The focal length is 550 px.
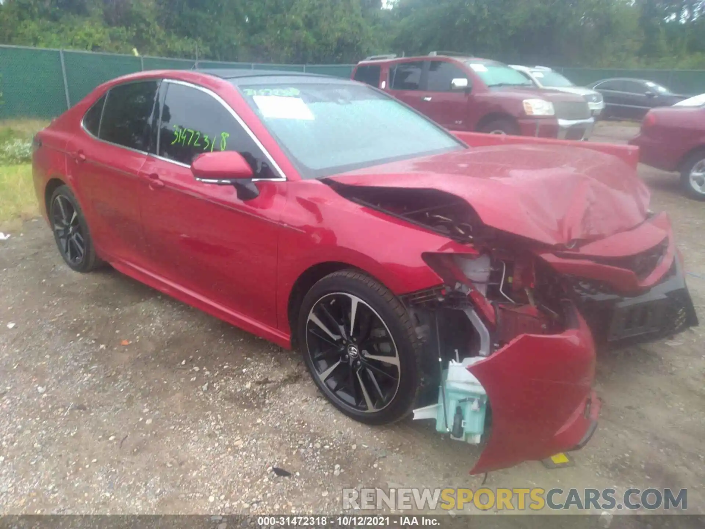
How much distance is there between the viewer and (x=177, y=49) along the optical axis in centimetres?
2152

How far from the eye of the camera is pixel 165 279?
11.9ft

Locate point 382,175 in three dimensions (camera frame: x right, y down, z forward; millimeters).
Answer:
(139, -414, 2568)

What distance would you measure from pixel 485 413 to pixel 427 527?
0.51m

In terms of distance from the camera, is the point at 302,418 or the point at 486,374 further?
the point at 302,418

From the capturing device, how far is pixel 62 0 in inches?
790

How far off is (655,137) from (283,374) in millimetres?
6450

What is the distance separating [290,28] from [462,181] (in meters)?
24.8

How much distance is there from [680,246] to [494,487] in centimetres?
393

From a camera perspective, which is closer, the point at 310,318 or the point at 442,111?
the point at 310,318

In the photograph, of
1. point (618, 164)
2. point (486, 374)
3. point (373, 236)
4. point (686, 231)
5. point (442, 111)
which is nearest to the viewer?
point (486, 374)

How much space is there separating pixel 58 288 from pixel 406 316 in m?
3.28

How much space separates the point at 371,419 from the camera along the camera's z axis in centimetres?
265

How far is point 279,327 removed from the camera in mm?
2988

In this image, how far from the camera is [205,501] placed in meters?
2.32

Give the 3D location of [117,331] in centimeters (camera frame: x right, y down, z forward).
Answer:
(-159, 45, 372)

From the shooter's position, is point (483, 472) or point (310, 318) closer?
point (483, 472)

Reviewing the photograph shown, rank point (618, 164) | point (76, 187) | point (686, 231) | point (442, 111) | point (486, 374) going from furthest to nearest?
point (442, 111), point (686, 231), point (76, 187), point (618, 164), point (486, 374)

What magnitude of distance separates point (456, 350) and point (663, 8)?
35.5 meters

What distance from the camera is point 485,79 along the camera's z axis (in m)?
8.94

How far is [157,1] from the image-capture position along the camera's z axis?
22406 mm

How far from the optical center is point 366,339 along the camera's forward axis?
2586 millimetres

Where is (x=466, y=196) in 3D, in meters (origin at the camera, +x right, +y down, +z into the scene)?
(0.46, -0.27, 2.23)
